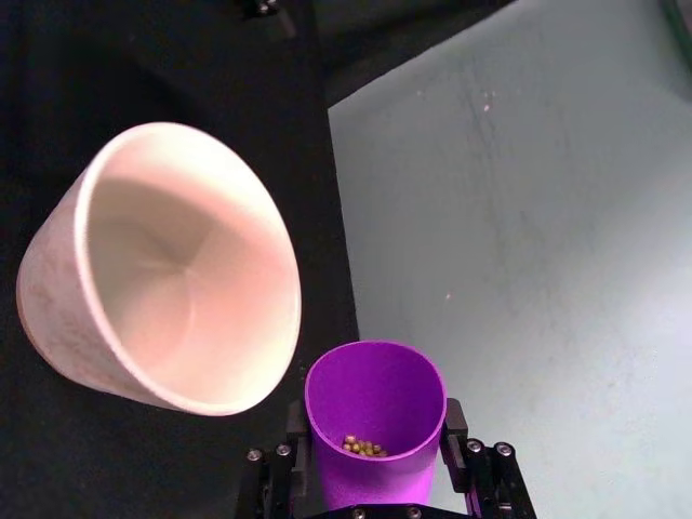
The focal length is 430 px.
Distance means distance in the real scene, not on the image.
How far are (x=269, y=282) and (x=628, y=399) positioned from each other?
1.911 feet

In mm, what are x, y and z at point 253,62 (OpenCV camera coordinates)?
(-92, -199, 425)

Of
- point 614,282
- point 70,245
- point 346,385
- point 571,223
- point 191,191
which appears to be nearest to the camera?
point 70,245

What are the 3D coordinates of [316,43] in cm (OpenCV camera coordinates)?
(-3.9, -29.6, 57.8)

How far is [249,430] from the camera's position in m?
0.300

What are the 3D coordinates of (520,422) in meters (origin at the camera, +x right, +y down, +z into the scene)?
(0.268, 0.248, 0.646)

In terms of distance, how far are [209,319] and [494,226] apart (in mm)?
574

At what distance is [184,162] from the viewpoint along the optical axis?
0.695 ft

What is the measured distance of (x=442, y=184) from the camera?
0.772 metres

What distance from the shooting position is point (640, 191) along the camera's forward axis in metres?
0.627

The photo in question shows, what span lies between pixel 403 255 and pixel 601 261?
0.315 m

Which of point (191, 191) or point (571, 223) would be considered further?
point (571, 223)

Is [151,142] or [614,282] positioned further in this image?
[614,282]

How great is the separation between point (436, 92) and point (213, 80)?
0.558 meters

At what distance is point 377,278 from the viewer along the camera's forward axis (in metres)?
0.800

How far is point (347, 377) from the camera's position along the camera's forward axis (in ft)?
0.552

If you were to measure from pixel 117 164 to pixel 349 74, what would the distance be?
0.674 metres

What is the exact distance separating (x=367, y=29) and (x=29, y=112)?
0.681 m

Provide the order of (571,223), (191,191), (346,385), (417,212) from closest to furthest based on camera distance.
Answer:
(346,385)
(191,191)
(571,223)
(417,212)

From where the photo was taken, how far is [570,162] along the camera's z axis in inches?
26.73

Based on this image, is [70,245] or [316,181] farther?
[316,181]

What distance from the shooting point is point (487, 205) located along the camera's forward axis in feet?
2.386

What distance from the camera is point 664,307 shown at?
1.932 ft
